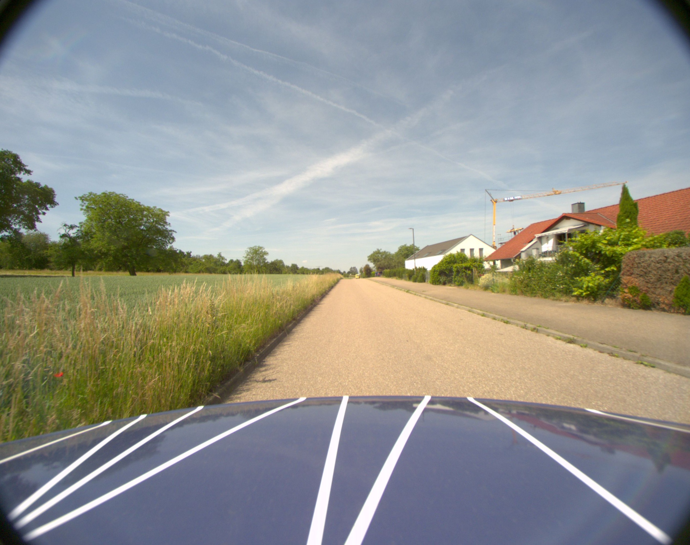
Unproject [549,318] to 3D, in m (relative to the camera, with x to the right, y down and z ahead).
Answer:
(5.85, 1.25, 6.98)

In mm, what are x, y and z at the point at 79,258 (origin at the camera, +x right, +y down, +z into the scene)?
(-42764, -2694, 38881)

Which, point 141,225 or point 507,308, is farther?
point 141,225

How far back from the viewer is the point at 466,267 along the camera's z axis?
17448 mm

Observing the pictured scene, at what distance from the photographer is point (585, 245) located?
824 cm

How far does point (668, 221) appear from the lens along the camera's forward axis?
14.3m

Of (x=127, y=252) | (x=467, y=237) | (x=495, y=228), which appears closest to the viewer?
(x=467, y=237)

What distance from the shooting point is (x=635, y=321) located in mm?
6107

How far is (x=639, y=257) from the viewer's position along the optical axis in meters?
6.78

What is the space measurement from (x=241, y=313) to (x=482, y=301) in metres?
10.1

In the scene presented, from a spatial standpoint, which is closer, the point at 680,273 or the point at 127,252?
the point at 680,273

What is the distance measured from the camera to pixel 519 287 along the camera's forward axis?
433 inches

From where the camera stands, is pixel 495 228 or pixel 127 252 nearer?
pixel 127 252

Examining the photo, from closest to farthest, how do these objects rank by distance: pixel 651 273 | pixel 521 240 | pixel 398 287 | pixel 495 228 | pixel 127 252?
pixel 651 273 → pixel 398 287 → pixel 521 240 → pixel 127 252 → pixel 495 228

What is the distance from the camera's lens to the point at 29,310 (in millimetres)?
6247

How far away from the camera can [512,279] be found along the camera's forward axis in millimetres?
11984

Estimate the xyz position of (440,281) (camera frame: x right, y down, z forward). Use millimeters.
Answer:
(8026, 507, 20606)

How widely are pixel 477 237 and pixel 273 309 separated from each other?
124 ft

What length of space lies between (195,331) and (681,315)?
411 inches

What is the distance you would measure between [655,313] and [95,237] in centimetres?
6484

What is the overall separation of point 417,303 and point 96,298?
13.0 m

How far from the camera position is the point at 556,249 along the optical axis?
68.4ft

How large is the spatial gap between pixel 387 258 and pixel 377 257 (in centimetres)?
527
